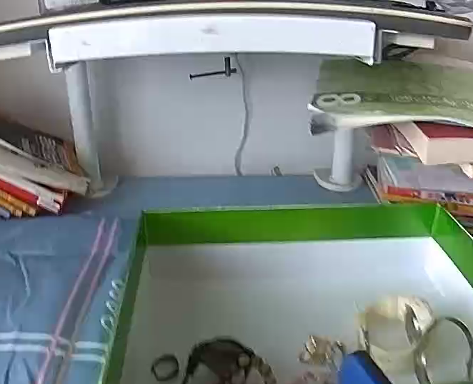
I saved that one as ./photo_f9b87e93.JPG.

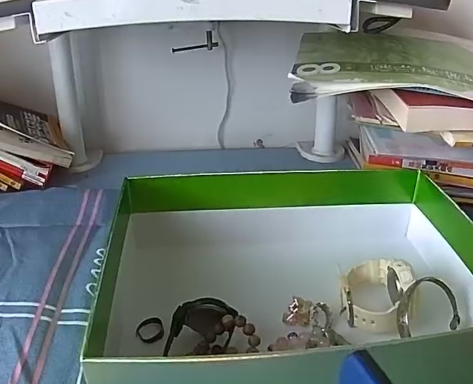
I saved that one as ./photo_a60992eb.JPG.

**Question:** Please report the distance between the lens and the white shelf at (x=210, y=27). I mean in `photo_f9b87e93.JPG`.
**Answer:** Roughly 30.2 centimeters.

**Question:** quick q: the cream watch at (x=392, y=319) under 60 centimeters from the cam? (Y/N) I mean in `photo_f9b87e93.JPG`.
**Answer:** Y

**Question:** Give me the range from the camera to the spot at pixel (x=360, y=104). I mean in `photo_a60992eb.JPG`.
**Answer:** Close to 47.8 centimeters.

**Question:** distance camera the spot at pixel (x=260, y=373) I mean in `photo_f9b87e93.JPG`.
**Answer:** 26.8 centimeters.

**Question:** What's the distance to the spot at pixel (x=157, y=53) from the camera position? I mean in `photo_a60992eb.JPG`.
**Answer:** 59.5 centimeters, roughly.

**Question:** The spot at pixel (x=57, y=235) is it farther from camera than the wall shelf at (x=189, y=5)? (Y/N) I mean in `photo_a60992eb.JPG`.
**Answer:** Y

